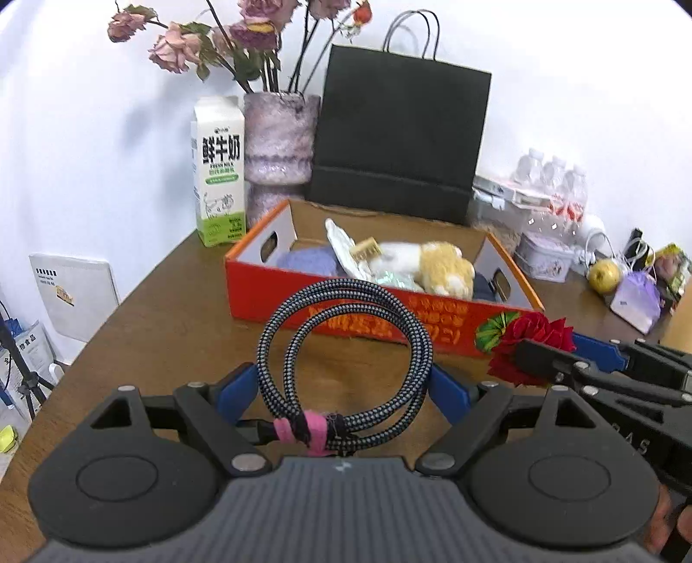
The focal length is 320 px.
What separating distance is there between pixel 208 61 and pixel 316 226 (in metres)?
0.308

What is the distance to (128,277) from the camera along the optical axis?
707mm

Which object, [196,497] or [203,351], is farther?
[203,351]

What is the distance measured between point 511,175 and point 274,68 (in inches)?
18.77

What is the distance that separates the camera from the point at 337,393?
10.36 inches

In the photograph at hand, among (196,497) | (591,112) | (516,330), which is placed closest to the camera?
(196,497)

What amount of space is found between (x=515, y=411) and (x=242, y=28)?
0.437 m

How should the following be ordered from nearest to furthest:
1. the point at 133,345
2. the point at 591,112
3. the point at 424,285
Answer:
the point at 133,345
the point at 424,285
the point at 591,112

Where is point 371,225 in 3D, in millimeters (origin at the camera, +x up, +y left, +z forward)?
(97, -42, 487)

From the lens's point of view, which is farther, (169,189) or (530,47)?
(169,189)

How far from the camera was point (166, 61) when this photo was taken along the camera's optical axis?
275mm

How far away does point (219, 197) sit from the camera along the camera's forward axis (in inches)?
17.43

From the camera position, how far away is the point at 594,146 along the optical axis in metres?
0.488

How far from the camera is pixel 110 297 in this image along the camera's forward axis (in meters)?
0.733

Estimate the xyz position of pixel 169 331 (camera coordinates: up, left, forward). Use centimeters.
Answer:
(-4.3, 18.2, 30.0)

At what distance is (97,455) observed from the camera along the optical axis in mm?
48

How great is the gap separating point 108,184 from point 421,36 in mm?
734

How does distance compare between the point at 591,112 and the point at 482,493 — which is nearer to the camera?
the point at 482,493

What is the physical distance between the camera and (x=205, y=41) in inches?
13.02

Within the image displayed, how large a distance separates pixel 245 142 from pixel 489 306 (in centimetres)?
40.6

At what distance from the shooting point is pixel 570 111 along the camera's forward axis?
1.515 ft

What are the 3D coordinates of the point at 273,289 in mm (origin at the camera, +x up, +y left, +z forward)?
(0, 67, 301)

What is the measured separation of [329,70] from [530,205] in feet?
1.215
